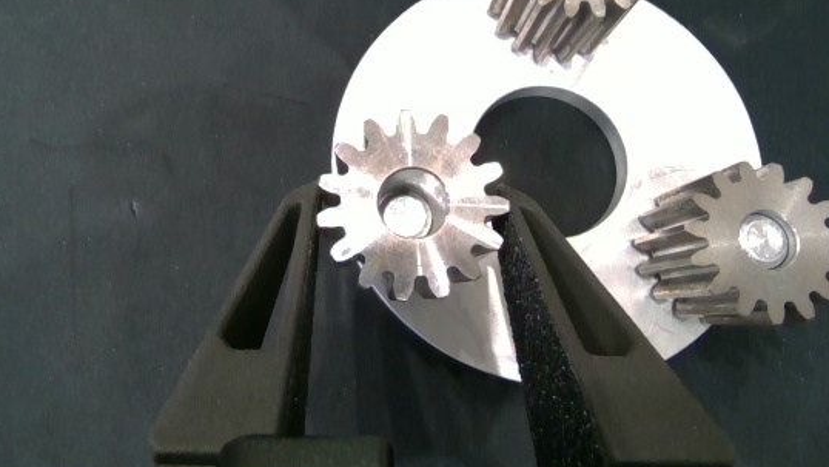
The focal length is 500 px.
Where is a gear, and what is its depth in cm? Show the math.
Location: (413, 211)
Opposite edges: (341, 203), (508, 210)
Apparent span = √((508 − 341)² + (210 − 203)²) = 167 px
True span ≈ 3.6 cm
Distance from the camera = focal length × true span / apparent span = 500 × 3.6 / 167 = 10.8 cm
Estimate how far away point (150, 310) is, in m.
0.157
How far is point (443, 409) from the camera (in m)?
0.152
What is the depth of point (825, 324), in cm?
16.0
